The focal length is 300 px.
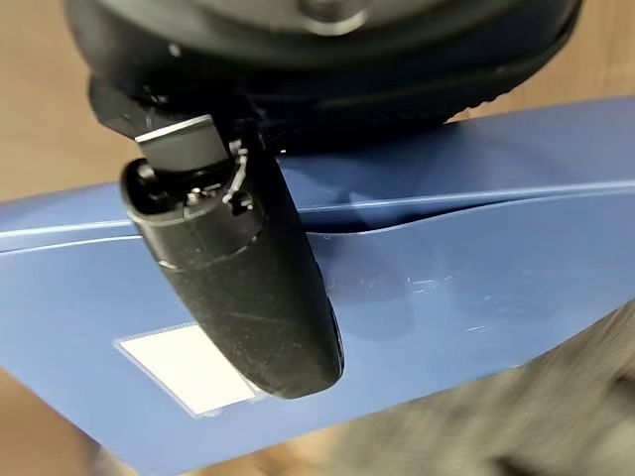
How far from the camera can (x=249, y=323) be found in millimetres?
66

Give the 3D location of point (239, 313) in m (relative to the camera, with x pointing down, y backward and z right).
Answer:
(0.014, -0.064, -0.016)

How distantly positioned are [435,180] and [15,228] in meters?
0.138

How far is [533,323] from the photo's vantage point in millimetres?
157

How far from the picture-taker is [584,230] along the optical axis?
0.365ft

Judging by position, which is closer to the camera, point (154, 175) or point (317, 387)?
point (154, 175)

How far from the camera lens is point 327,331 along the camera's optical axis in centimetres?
7.6

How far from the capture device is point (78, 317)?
117 mm

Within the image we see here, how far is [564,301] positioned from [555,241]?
53 millimetres

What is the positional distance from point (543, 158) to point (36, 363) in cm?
22.4

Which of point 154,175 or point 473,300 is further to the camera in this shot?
point 473,300

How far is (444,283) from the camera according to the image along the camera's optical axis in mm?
123

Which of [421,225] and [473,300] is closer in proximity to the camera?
[421,225]

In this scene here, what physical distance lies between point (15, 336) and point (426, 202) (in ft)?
0.565

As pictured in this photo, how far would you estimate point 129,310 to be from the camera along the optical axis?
4.53 inches

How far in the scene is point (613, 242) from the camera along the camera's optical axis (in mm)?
116

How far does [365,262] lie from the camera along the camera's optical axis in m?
0.107

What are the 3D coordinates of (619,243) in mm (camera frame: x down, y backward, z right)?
(-2, -117, 119)

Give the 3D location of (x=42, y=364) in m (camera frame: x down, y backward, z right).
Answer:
(0.052, -0.135, -0.123)

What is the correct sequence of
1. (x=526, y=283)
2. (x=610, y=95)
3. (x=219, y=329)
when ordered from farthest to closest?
(x=610, y=95)
(x=526, y=283)
(x=219, y=329)

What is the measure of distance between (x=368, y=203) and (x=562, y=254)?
3.39 inches

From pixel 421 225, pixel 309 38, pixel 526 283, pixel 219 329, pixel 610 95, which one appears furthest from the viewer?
pixel 610 95

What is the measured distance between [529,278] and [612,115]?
0.071 m
